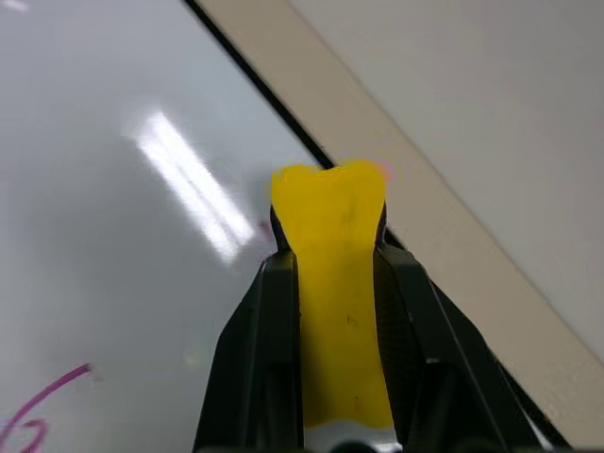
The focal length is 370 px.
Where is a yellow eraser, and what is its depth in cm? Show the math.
Position in the image: (332, 283)
Edge pixels: (327, 170), (347, 421)
Size in pixels = √((347 - 327)² + (421 - 170)²) = 252 px
Physical size ≈ 6.3 cm
Distance = focal length × physical size / size in pixels = 370 × 6.3 / 252 = 9.2 cm
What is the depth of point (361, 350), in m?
0.087
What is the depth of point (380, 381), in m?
0.086
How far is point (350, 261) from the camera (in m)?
0.093
